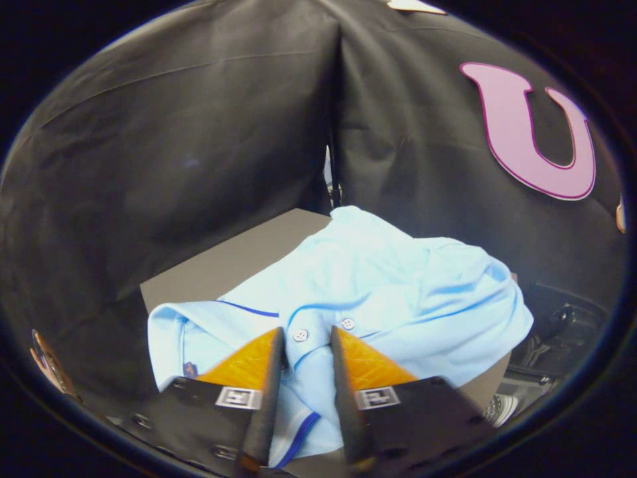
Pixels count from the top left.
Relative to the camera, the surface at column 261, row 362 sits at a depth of 8.9 centimetres.
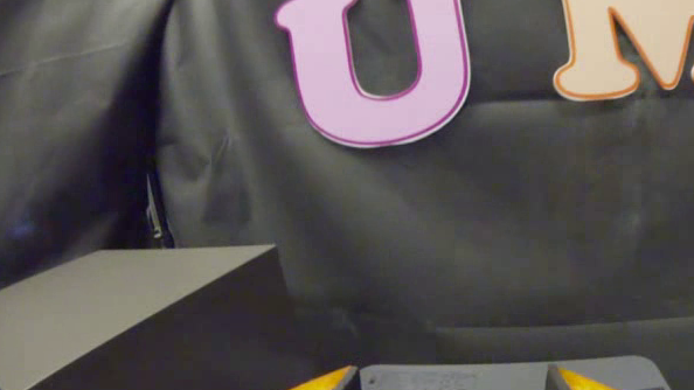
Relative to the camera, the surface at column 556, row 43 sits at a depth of 38.3 centimetres.
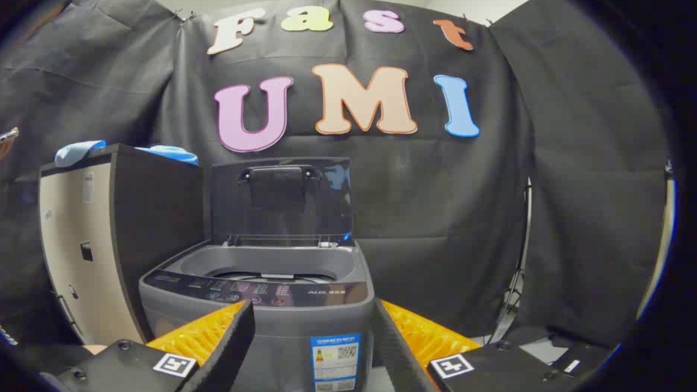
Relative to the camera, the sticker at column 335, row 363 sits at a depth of 25.4 centimetres.
